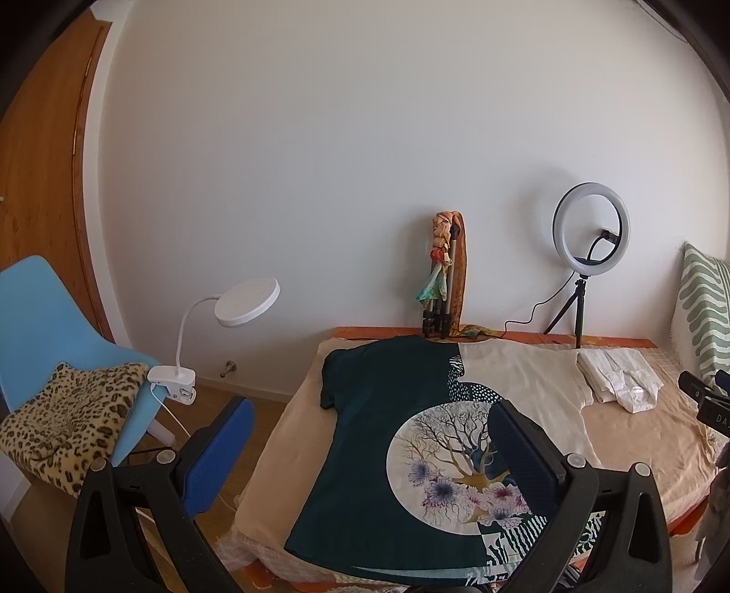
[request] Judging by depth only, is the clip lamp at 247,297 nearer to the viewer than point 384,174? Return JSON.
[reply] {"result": true}
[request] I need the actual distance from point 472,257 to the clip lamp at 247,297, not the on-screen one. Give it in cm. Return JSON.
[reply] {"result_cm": 56.7}
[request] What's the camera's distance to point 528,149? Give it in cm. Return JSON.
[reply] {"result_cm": 53.6}
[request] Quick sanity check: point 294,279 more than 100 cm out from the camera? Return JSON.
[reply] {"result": false}
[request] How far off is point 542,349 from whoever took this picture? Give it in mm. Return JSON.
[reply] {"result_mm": 617}
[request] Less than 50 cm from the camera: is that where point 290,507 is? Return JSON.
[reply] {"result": true}
